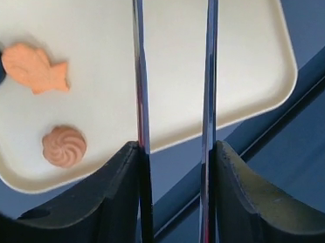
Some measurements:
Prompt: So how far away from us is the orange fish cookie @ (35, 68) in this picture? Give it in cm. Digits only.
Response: 30.8

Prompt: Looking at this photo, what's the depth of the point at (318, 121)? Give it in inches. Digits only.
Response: 13.9

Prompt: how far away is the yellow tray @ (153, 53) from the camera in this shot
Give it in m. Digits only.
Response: 0.324

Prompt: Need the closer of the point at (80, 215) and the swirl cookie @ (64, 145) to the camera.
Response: point at (80, 215)

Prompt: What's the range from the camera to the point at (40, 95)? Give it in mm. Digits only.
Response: 332

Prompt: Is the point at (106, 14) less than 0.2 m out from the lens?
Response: no

